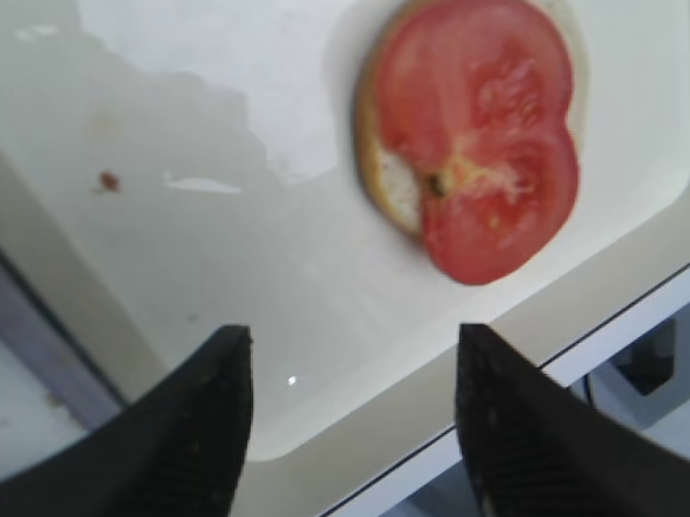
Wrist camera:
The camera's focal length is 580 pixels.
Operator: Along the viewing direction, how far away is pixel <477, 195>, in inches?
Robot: That's 6.9in.
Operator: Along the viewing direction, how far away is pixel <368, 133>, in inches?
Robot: That's 6.5in.
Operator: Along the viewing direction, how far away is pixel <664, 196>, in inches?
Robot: That's 10.0in.
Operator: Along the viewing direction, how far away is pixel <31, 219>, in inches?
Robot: That's 5.8in.
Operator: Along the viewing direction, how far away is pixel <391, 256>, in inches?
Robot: That's 8.0in.
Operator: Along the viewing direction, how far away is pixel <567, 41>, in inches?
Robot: That's 6.9in.
